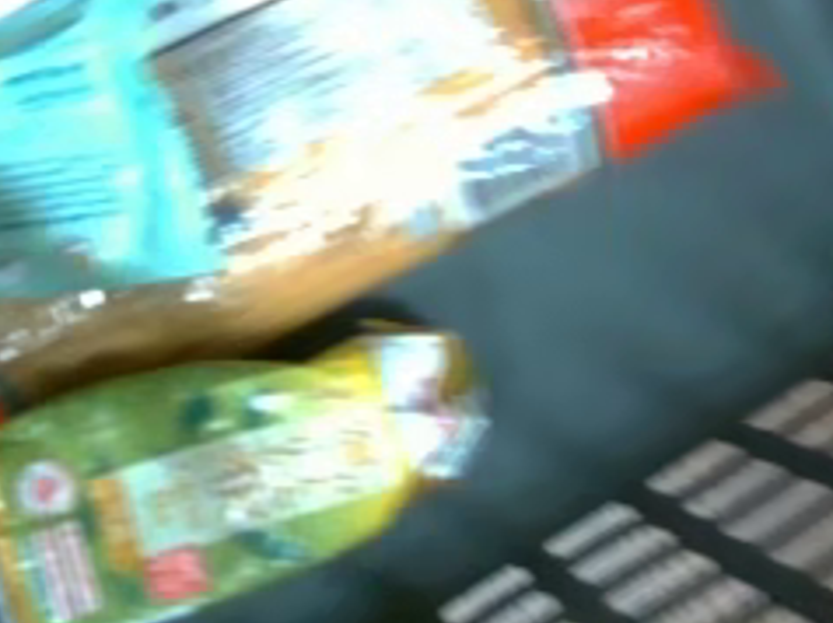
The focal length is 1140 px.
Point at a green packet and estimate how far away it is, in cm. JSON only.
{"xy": [197, 477], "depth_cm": 29.3}
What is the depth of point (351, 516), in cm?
29.9
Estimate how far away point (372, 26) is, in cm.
31.4
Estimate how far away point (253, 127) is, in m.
0.31
